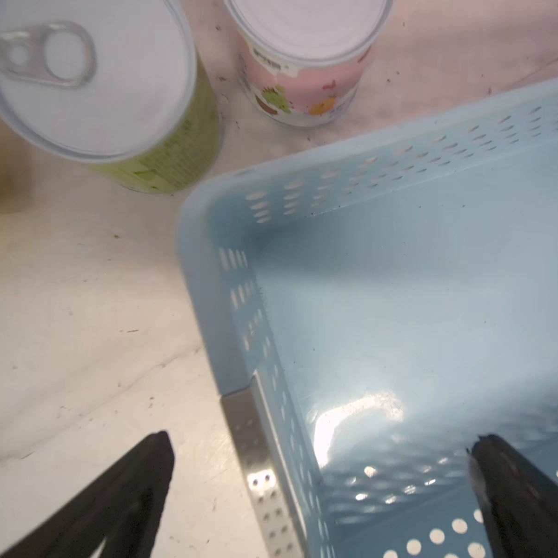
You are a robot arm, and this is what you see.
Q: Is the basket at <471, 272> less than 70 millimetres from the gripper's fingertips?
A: no
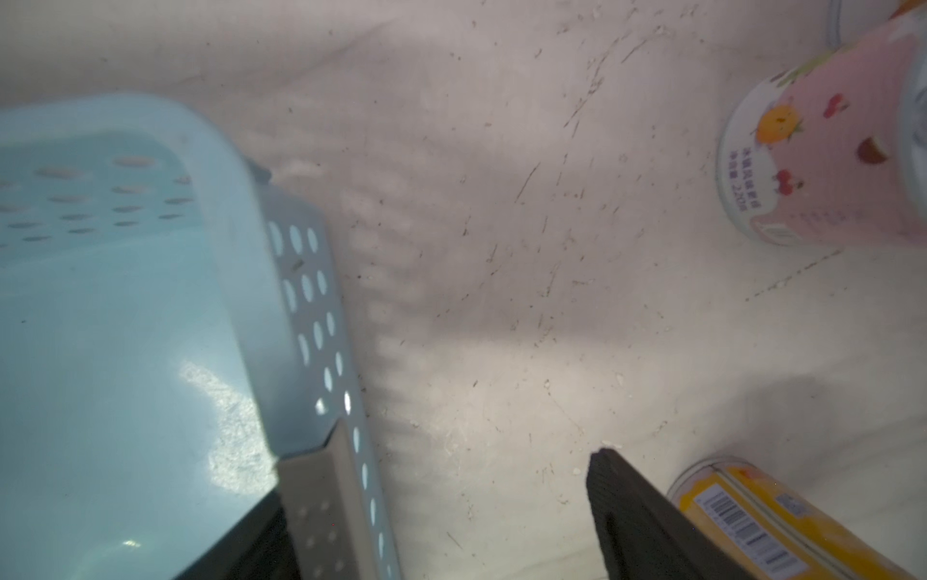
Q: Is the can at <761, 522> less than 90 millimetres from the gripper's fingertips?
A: no
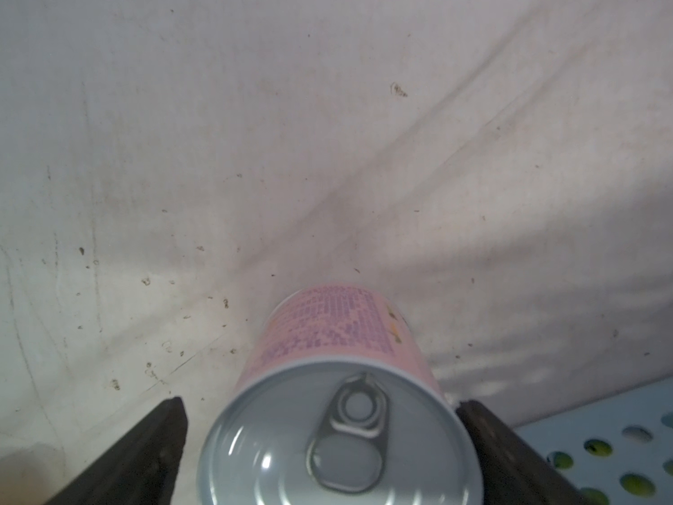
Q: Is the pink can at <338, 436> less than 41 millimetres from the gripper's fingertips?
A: yes
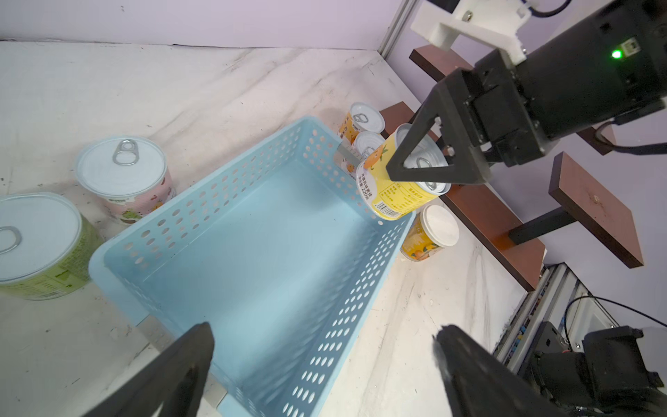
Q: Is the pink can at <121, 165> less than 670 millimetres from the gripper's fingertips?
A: yes
